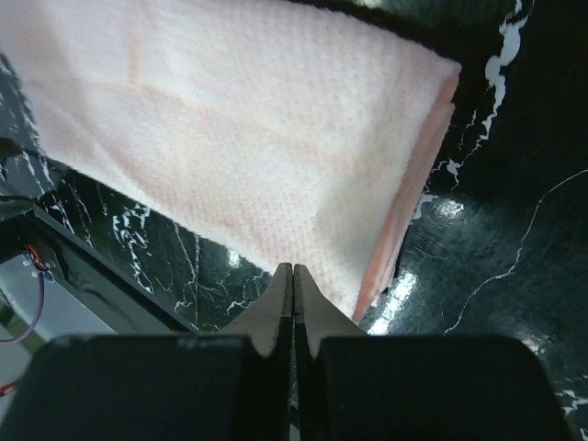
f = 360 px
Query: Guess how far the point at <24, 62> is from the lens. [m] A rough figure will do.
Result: ~0.23 m
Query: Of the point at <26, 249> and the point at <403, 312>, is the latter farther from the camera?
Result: No
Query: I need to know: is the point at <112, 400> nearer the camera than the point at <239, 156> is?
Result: Yes
